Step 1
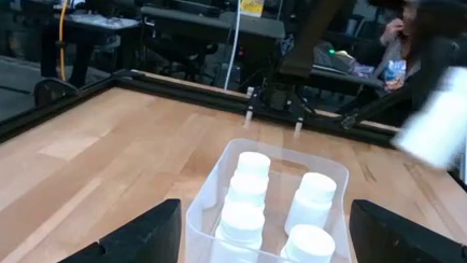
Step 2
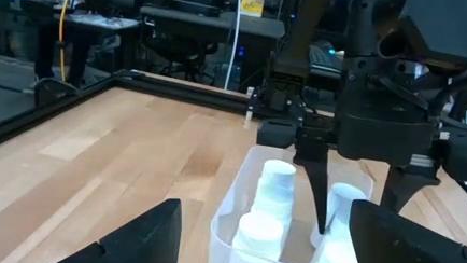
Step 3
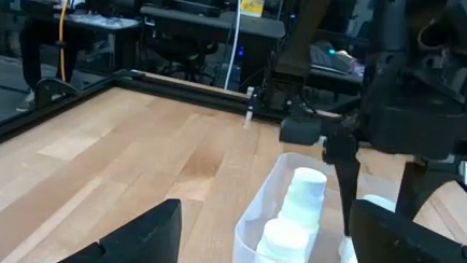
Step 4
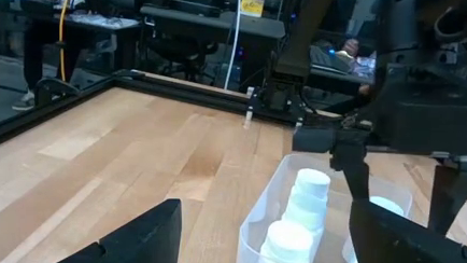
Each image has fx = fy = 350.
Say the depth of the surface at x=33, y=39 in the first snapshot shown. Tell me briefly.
I'd say 139.1 in.
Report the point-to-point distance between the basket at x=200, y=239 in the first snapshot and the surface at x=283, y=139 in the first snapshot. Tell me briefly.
Close to 17.3 in.
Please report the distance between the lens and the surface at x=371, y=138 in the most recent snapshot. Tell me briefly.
That's 10.9 in.
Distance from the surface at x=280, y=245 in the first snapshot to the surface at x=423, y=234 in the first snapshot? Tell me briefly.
I'd say 12.1 in.
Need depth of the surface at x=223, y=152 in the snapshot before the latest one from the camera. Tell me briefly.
About 22.3 in.
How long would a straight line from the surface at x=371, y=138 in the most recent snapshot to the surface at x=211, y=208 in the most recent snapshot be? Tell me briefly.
About 8.3 in apart.
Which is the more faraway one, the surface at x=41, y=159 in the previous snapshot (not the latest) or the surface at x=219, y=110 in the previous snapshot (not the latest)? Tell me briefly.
The surface at x=219, y=110 in the previous snapshot (not the latest) is farther.
